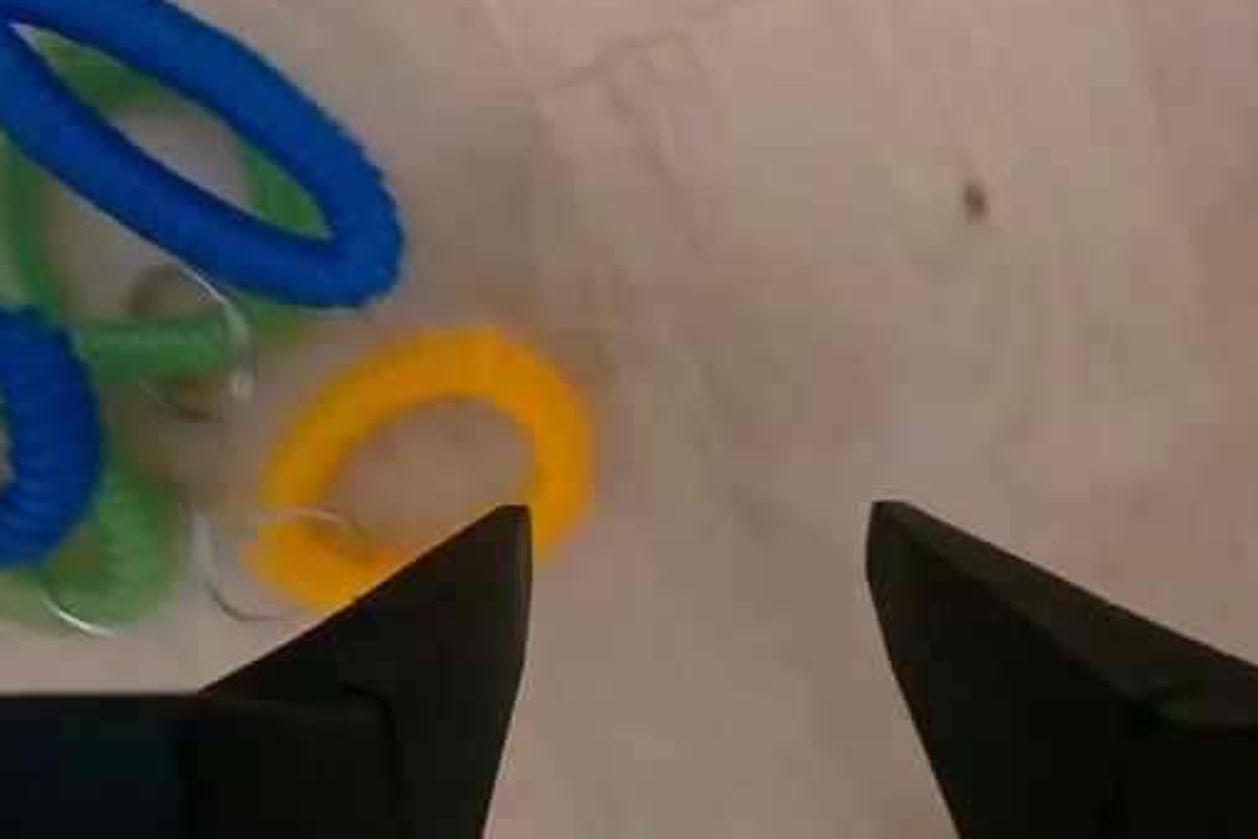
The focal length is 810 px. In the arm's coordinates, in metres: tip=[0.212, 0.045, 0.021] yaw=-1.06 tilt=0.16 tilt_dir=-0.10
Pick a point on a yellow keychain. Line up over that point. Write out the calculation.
Yellow keychain: at (325, 567)
Where the gripper would land: (668, 472)
Gap right in the picture ≈ -0.056 m
Gap up in the picture ≈ -0.012 m
Picture right, in the arm's axes = (cos(yaw), sin(yaw)) = (cos(-1.06), sin(-1.06)) = (0.489, -0.872)
Picture up, in the arm's axes = (-sin(yaw), cos(yaw)) = (0.872, 0.489)
Move = gap right × picture right + gap up × picture up = -0.056 × (0.489, -0.872) + (-0.012) × (0.872, 0.489) = (-0.038, 0.043) m
Goal = tip + move = (0.212, 0.045) + (-0.038, 0.043) = (0.174, 0.088) m
Length of the move = √((-0.038)² + 0.043²) = 0.057 m
Lined up before the move (within 0.02 m)? 0.057 ≥ 0.02, so no
